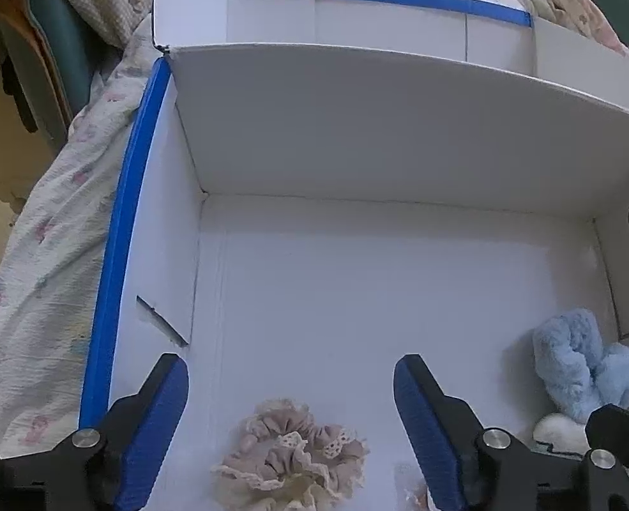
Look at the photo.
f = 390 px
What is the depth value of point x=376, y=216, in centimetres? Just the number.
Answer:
26.7
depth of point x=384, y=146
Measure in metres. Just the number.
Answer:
0.221
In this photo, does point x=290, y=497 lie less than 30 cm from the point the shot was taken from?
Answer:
Yes.
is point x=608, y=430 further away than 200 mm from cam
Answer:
No.
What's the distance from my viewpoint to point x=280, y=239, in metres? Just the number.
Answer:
0.256
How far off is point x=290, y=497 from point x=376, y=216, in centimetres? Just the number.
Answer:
18.4
